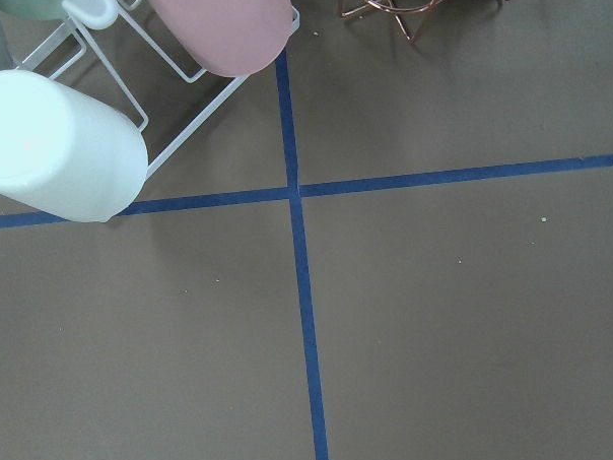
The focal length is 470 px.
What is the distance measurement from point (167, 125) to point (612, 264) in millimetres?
374

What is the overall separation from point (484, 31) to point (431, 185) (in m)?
0.135

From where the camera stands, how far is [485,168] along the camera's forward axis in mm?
381

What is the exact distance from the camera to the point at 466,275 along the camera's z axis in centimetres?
37.6

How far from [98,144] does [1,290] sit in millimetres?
202

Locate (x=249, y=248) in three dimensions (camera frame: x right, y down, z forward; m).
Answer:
(-0.045, 0.014, 0.374)

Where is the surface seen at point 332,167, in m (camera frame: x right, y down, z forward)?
(0.021, -0.051, 0.379)

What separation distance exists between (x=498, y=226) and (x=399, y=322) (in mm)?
111

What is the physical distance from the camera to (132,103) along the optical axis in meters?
0.378

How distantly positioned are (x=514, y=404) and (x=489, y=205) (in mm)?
158

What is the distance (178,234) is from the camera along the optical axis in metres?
0.374

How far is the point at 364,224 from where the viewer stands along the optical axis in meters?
0.377

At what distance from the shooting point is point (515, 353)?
1.221 feet

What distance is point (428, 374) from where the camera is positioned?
370 mm

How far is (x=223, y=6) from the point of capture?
0.257 meters

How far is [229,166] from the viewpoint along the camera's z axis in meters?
0.378

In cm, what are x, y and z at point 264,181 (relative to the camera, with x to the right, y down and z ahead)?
(-3.4, -3.9, 37.8)

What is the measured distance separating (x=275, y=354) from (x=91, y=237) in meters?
0.172
